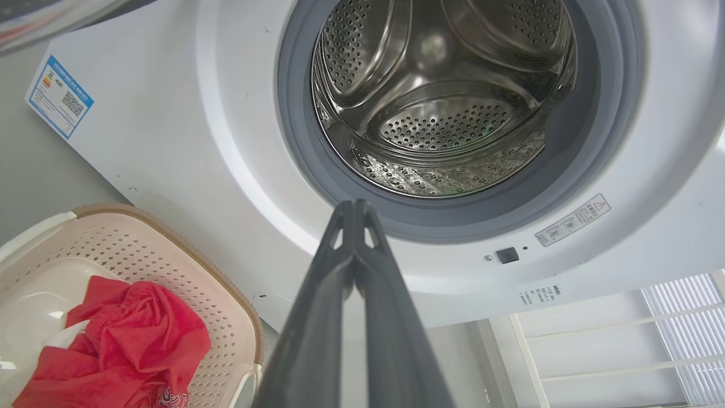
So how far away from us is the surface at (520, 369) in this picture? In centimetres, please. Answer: 183 centimeters
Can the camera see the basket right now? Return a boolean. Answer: true
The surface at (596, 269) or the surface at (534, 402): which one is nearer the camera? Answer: the surface at (596, 269)
